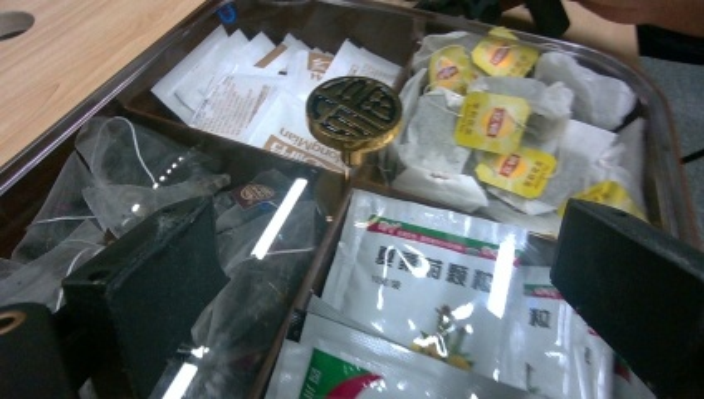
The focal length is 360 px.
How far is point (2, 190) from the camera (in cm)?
13.6
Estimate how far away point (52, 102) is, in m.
0.254
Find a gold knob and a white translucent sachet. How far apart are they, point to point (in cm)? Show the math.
Gold knob: pixel (352, 103), depth ≈ 11.9 cm
White translucent sachet: pixel (605, 97), depth ≈ 18.4 cm
Offset in the image plane ≈ 13.2 cm
Depth offset = 18.4 - 11.9 = 6.5 cm
Distance = sqrt(offset in the image plane^2 + depth offset^2) = sqrt(13.2^2 + 6.5^2) = 14.7 cm
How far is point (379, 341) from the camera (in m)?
0.112
